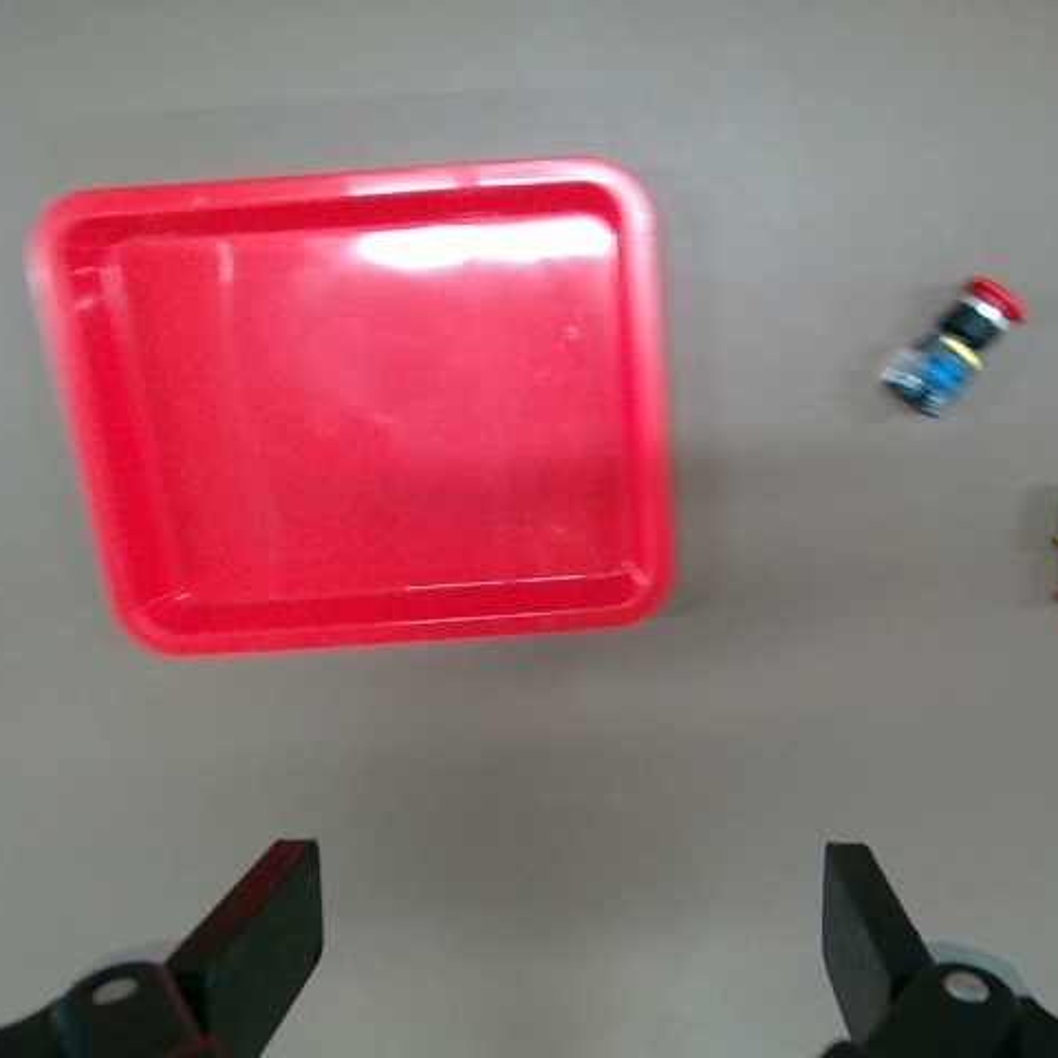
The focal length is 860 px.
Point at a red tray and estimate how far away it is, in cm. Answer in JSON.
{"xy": [364, 397], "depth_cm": 50.1}
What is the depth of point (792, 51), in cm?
46.4
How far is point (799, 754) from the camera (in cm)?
56.8
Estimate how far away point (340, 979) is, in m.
0.599
